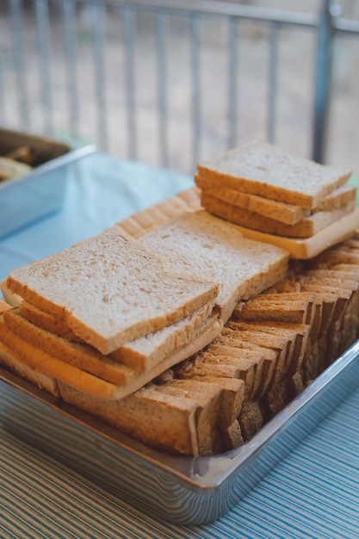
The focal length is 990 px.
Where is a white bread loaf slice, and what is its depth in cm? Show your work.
Location: (110, 290)
Edges: (7, 280), (212, 299)
Apparent span = √((212 − 7)² + (299 − 280)²) = 206 px
Actual span ≈ 14.5 cm
Distance = focal length × actual span / apparent span = 990 × 14.5 / 206 = 69.7 cm
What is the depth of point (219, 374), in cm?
66.7
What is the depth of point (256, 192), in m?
0.790
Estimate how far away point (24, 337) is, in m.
0.685
